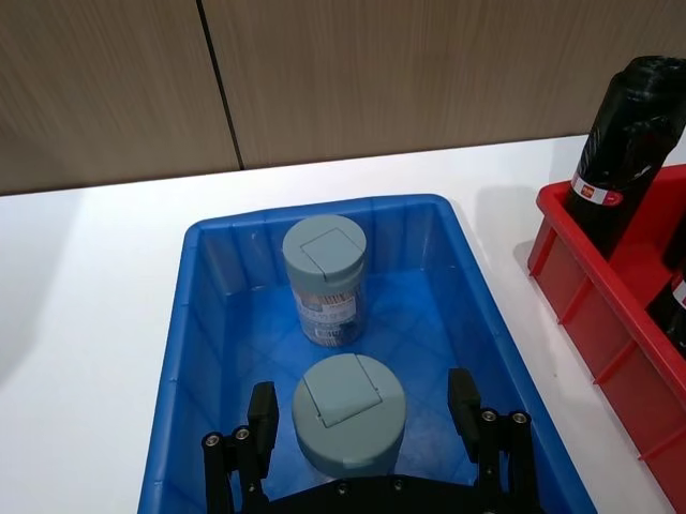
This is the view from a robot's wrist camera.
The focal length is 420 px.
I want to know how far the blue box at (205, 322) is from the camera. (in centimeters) 24.7 cm
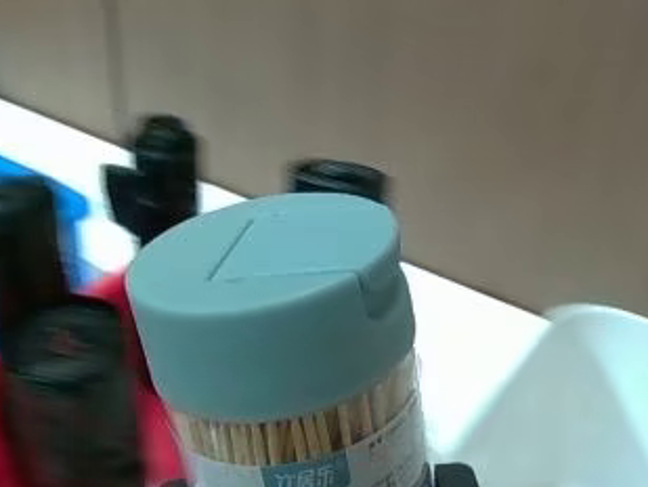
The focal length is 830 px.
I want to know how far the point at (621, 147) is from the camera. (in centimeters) 48.4 cm
